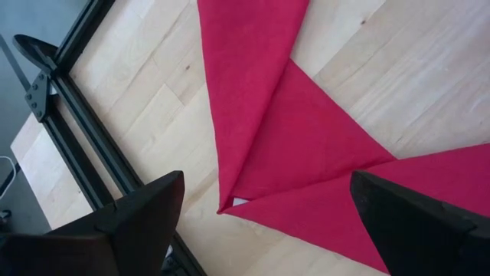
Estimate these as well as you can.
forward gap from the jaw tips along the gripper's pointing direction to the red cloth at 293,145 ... 13.5 cm
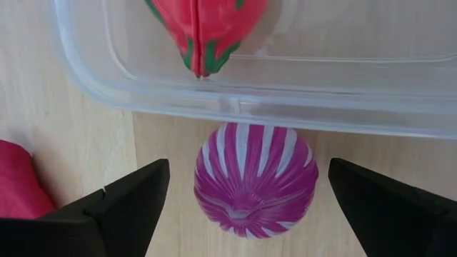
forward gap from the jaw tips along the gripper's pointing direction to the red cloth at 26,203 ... 3.7 cm
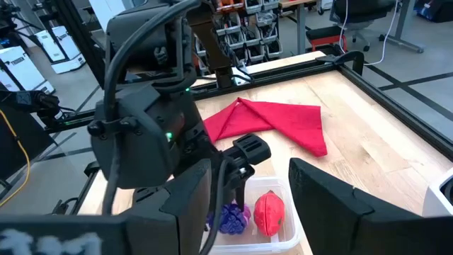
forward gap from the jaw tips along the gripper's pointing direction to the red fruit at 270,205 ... 18.9 cm
